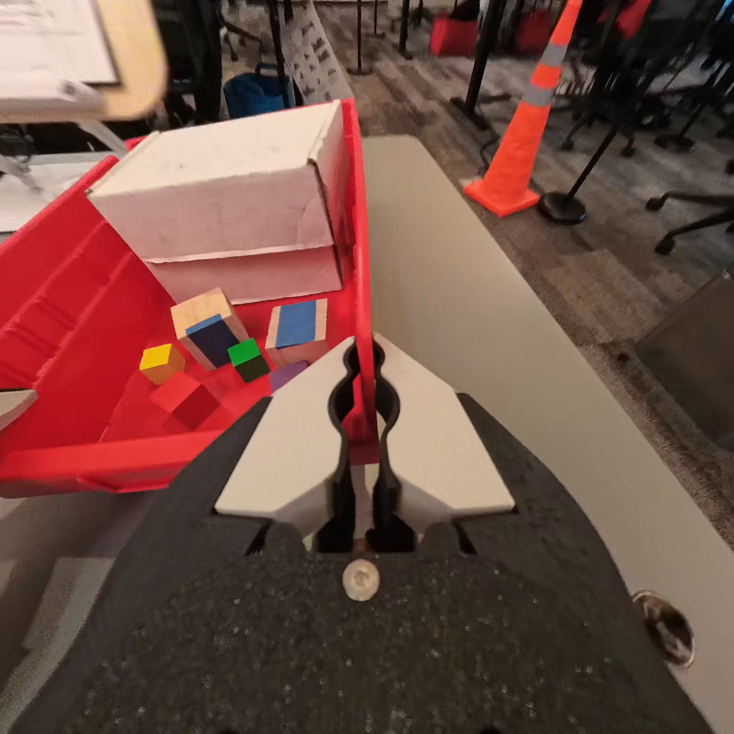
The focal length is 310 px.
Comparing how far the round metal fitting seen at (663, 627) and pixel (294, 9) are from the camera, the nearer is the round metal fitting seen at (663, 627).
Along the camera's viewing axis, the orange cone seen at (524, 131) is 1.378 metres out.
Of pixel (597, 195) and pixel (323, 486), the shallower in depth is pixel (323, 486).
